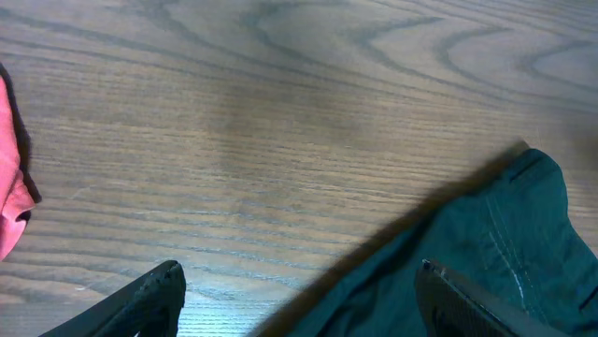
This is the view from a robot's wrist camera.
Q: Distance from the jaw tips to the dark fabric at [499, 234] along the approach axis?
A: 17.0 centimetres
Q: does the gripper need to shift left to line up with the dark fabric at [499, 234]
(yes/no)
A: No
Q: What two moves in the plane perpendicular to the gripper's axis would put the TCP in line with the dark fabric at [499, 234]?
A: 19.7 centimetres right, then 11.8 centimetres down
